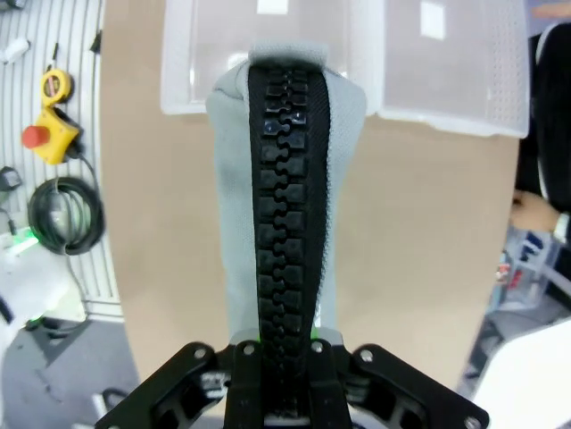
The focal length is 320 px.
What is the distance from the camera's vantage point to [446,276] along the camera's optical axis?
45.0cm

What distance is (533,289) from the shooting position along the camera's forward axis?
1.480 metres

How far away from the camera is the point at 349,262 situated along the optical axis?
0.432 m

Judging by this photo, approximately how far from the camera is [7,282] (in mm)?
383

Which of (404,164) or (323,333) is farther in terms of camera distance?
(404,164)

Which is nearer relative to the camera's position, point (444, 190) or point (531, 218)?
point (444, 190)

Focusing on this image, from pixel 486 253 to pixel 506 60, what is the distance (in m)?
0.292

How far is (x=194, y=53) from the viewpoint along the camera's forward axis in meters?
0.339

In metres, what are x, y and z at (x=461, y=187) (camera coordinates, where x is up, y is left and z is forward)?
(0.048, -0.247, 0.410)

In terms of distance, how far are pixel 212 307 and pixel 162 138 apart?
0.782ft

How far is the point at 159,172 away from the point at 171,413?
0.344 m

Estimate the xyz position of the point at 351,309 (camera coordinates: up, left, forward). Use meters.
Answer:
(-0.128, -0.095, 0.455)

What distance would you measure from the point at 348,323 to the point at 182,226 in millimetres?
274

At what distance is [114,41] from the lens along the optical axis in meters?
0.327

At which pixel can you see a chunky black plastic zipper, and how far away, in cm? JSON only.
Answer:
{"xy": [287, 224], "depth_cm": 9.3}

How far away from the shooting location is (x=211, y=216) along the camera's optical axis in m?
0.402

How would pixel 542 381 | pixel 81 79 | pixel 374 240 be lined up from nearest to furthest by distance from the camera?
pixel 374 240 → pixel 81 79 → pixel 542 381

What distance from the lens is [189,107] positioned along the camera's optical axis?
293 millimetres
